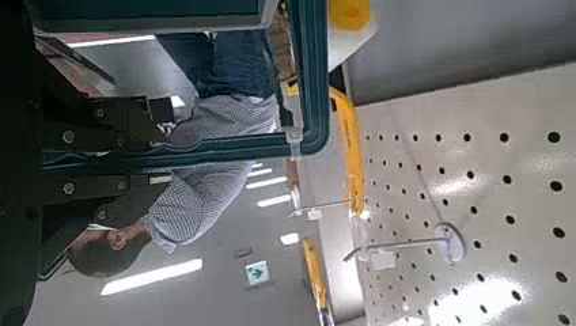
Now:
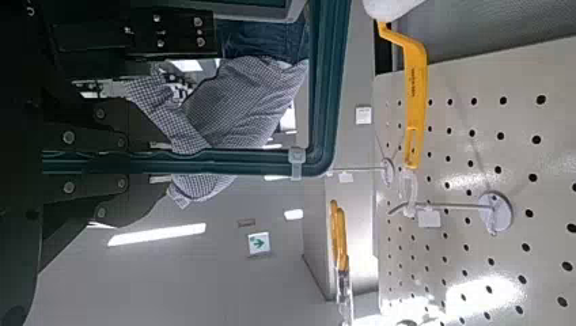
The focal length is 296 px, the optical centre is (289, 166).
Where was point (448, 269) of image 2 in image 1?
[422, 299]
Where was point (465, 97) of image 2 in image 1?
[408, 133]
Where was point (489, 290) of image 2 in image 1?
[458, 319]
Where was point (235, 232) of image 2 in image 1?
[233, 265]
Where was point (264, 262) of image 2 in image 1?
[264, 291]
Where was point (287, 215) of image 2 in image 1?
[283, 240]
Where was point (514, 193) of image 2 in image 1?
[462, 224]
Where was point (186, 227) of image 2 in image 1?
[183, 265]
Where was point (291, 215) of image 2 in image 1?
[287, 239]
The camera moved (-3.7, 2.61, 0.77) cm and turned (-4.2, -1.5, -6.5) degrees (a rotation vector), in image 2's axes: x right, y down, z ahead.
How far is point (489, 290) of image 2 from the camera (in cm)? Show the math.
In image 1: (458, 319)
Lens distortion: small
Without the rotation = (458, 319) rotated by (4.2, 1.5, 6.5) degrees = (445, 312)
Shift in x = 445 - 489 = -44 px
Pixels from centre = 445 - 289 = 156 px
Depth = (focal length * move right - pixels from centre * move ahead) / shift = (296 * (-3.7) - 156 * 0.77) / (-44) = (-1095.2 - 120.12) / (-44) = -1215.32 / (-44) = 27.6 cm
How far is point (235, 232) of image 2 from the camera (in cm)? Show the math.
In image 1: (233, 265)
Lens distortion: small
Without the rotation = (233, 265) rotated by (4.2, 1.5, 6.5) degrees = (233, 235)
Shift in y = 235 - 232 = 3 px, too small to triangulate
Estimated depth ≈ 370.9 cm
